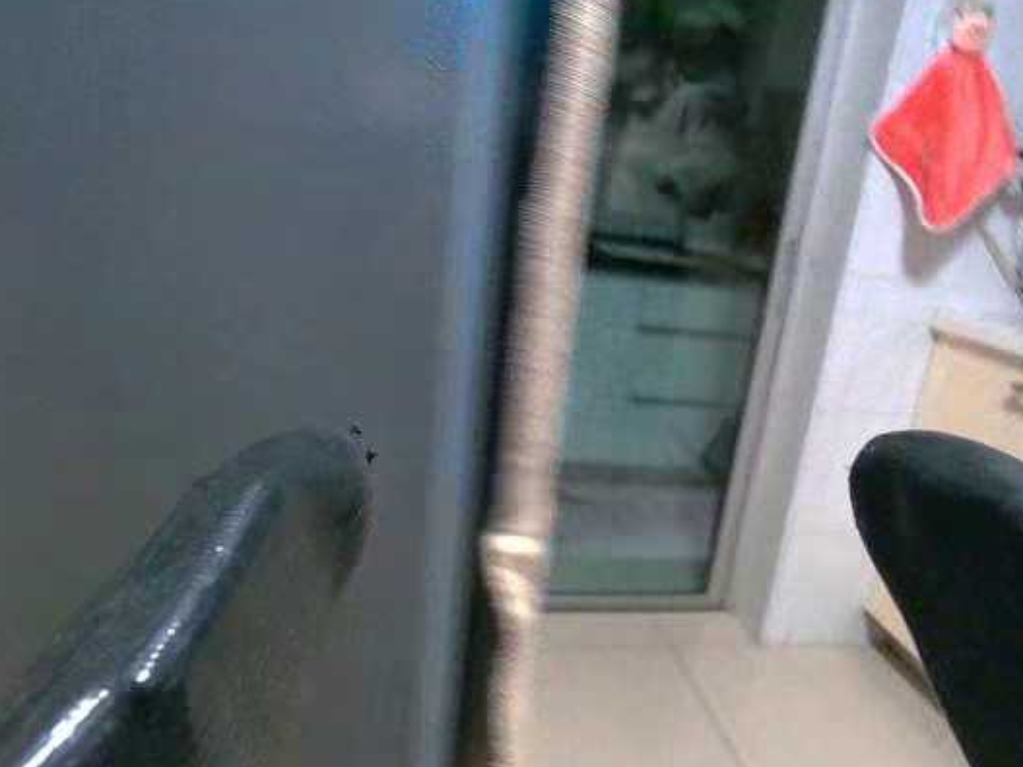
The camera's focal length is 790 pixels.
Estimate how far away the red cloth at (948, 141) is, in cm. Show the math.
Actual size: about 19.0 cm
Edge pixels: (907, 183), (999, 91)
Size in the image = sqrt((999 - 907)^2 + (183 - 91)^2) = 130 px
Depth = focal length * actual size / size in the image = 790 * 19.0 / 130 = 115.5 cm
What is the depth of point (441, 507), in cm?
26.9
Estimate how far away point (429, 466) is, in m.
0.264
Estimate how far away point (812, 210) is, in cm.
134.8
